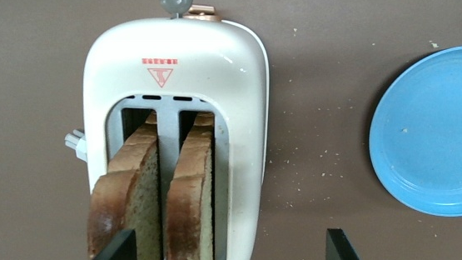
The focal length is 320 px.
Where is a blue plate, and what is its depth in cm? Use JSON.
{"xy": [443, 130], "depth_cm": 37.1}
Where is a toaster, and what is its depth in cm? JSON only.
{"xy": [181, 64], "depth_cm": 21.2}
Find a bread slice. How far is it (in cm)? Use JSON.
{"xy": [189, 207], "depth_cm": 17.3}
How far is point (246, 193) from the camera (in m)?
0.236
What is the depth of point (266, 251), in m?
0.430
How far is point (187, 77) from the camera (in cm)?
21.5
